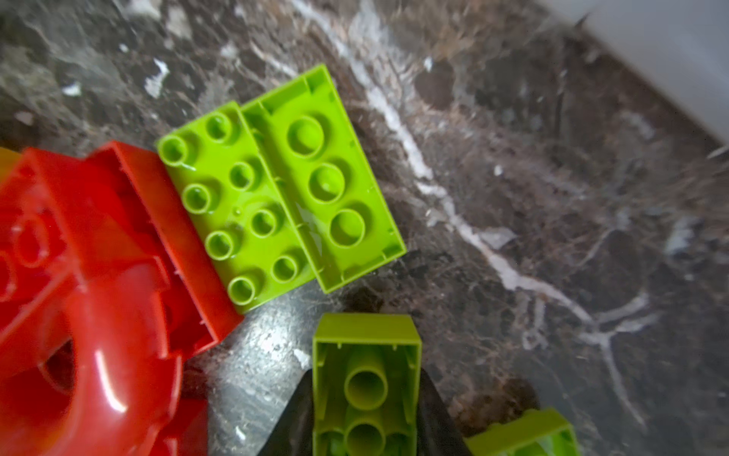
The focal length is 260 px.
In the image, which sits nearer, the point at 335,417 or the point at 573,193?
the point at 335,417

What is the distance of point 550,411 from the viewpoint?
10.2cm

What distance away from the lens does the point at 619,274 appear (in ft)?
0.34

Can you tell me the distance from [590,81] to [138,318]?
17.0 centimetres

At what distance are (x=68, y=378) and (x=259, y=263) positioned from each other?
7.9cm

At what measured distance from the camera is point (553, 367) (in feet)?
0.35

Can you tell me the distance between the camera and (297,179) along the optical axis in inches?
3.50

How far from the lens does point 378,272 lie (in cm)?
10.2

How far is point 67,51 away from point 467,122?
0.15 meters

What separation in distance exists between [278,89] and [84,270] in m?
0.07

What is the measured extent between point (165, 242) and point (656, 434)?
0.677ft

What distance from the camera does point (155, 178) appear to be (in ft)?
0.27

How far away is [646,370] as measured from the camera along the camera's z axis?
10.8 cm

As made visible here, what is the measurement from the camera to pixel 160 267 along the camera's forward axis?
7.6 cm

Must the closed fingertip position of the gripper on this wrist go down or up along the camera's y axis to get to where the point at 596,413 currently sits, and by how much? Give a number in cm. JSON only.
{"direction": "down", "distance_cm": 2.0}

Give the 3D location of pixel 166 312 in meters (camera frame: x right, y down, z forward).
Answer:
(-0.056, 0.021, 0.074)

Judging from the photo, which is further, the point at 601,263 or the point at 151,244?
the point at 601,263

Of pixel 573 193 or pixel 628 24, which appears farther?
pixel 573 193

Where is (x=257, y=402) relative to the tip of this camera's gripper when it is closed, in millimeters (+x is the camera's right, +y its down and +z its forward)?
(-42, 14, 11)

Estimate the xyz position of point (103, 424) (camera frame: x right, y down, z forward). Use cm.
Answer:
(-6.9, 4.7, 6.8)

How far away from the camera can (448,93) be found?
3.83 inches

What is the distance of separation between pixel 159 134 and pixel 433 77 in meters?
0.10

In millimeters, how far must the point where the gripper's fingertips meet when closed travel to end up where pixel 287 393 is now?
33

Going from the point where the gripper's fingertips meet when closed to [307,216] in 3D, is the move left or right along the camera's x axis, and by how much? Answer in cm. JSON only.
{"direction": "left", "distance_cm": 1.8}

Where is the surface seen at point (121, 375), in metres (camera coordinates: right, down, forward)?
(-0.064, 0.034, 0.068)
